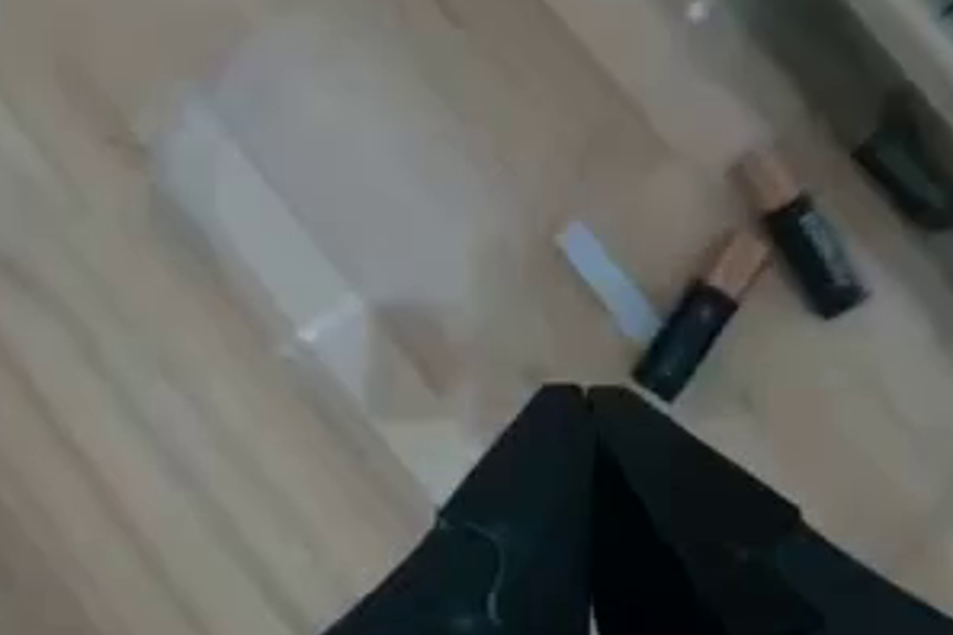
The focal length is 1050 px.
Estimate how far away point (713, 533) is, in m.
0.07
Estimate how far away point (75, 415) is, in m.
0.30
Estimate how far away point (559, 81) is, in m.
0.29
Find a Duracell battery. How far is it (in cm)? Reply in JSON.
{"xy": [797, 226], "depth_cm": 28.4}
